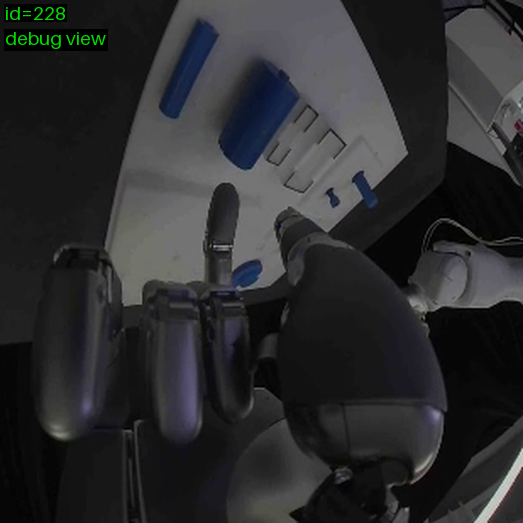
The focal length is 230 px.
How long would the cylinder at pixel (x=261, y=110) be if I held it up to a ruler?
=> roughly 60mm
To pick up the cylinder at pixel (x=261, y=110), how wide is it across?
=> roughly 31mm
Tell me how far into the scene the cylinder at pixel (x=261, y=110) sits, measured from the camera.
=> roughly 135mm
